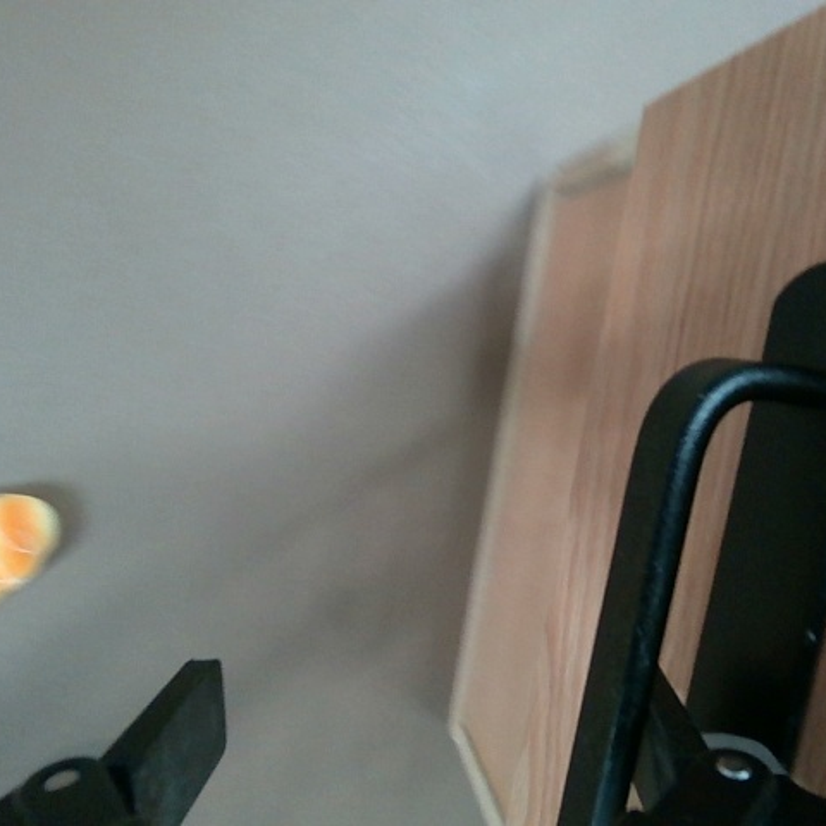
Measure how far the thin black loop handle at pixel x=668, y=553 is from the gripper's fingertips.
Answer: 7.6 centimetres
